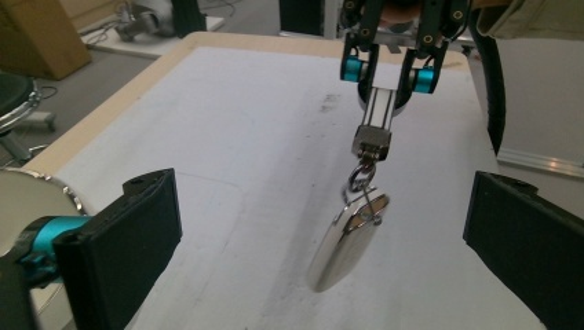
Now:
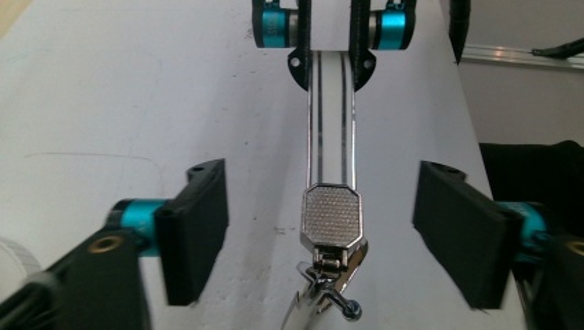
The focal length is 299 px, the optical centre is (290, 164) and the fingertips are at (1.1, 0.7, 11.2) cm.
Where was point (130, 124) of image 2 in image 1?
[225, 159]
